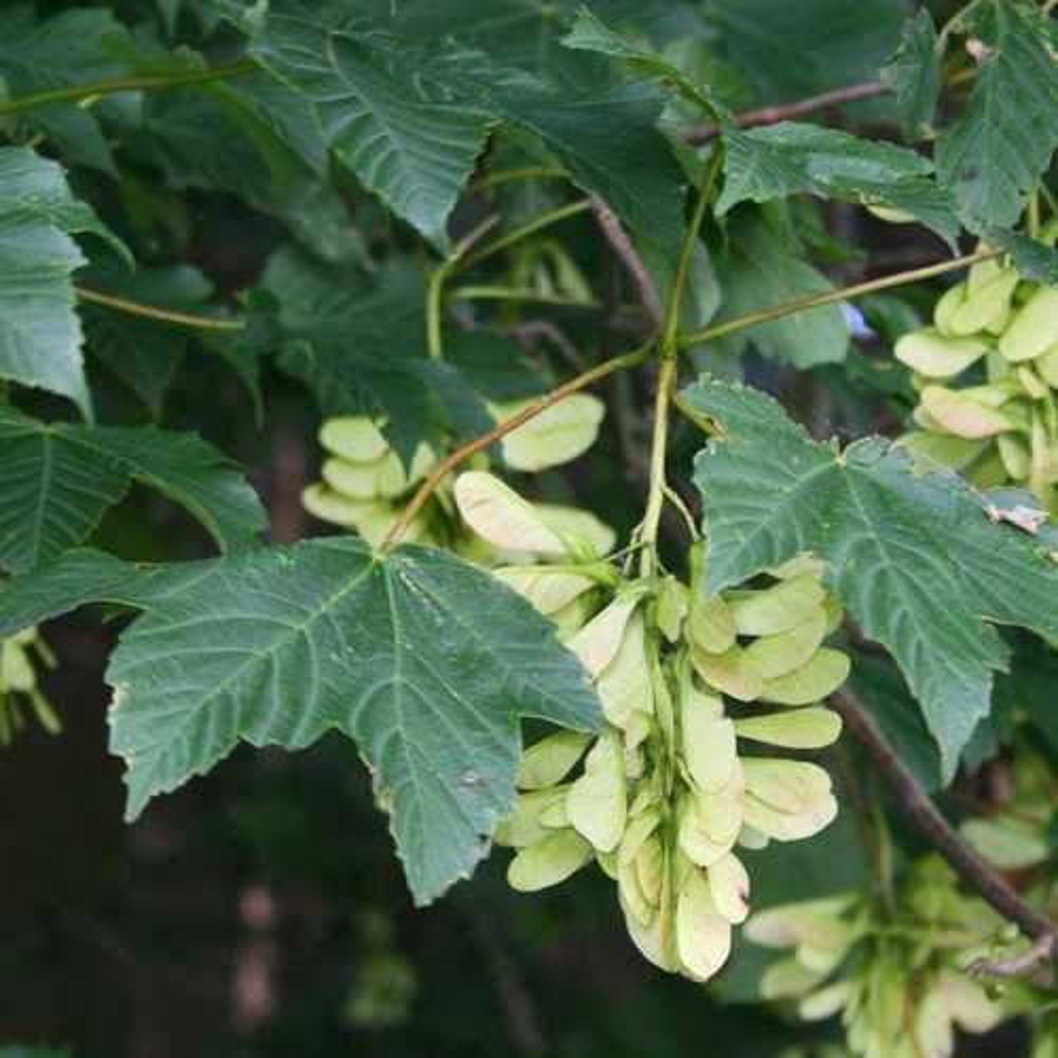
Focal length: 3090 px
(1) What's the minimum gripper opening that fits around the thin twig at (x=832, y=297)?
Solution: 0.1 inches
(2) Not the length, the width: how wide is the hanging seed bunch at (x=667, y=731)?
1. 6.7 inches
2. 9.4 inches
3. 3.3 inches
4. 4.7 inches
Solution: 3
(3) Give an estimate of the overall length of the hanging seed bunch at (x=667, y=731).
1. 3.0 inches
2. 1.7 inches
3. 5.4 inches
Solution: 3
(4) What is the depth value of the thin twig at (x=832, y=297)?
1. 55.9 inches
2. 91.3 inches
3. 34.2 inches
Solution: 3
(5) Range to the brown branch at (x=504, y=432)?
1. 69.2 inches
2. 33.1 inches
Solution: 2
